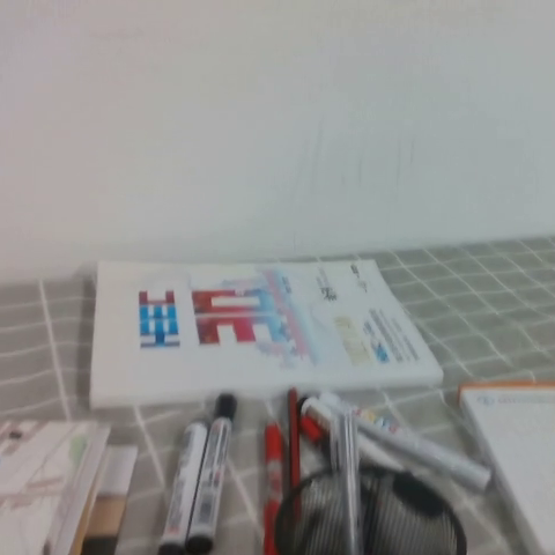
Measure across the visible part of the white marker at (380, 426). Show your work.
Real size ≈ 14.9 cm
Endpoints: (320, 395), (489, 483)
Size in pixels = √((489 - 320)² + (483 - 395)²) = 191 px
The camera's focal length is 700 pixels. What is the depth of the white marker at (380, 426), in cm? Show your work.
Depth = focal length · real size / size in pixels = 700 · 14.9 / 191 = 54.6 cm
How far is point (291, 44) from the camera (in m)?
0.68
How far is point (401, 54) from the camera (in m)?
0.73
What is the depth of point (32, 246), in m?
0.69
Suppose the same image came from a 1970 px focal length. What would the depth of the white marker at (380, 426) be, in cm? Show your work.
Depth = focal length · real size / size in pixels = 1970 · 14.9 / 191 = 153.7 cm
